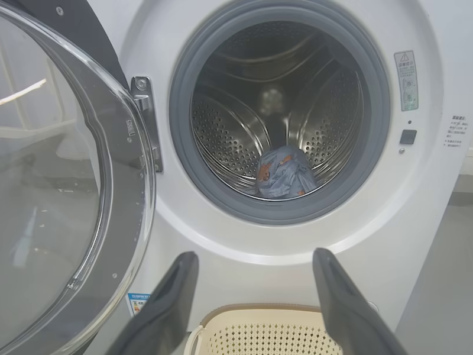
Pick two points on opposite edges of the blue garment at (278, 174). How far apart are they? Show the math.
Physical size ≈ 11.5 cm
Opposite edges: (257, 182), (308, 165)
Size in pixels = √((308 - 257)² + (182 - 165)²) = 54 px
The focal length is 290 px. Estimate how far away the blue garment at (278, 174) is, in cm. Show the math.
Depth = focal length · physical size / size in pixels = 290 · 11.5 / 54 = 61.8 cm
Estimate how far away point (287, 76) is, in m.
0.675
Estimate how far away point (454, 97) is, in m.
0.391
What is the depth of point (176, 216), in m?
0.496
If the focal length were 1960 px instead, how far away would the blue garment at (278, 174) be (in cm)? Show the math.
Depth = focal length · physical size / size in pixels = 1960 · 11.5 / 54 = 417.4 cm
